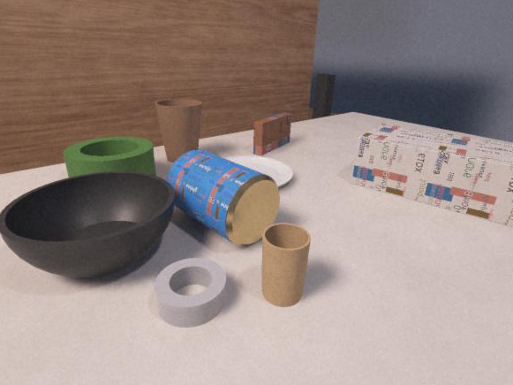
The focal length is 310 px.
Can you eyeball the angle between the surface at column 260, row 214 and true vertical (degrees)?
~0 degrees.

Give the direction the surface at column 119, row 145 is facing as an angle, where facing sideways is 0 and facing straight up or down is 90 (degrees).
~0 degrees.

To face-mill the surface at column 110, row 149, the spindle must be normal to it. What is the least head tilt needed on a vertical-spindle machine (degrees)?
~90 degrees.

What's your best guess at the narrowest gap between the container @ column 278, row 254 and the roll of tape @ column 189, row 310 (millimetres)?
~29 mm.

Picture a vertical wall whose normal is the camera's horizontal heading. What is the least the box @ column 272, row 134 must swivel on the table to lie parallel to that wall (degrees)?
~57 degrees.

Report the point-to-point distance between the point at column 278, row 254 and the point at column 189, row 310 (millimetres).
~72 mm.

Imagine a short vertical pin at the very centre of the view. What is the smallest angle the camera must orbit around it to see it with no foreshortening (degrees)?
~26 degrees.

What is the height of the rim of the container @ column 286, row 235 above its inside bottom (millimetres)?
~50 mm.

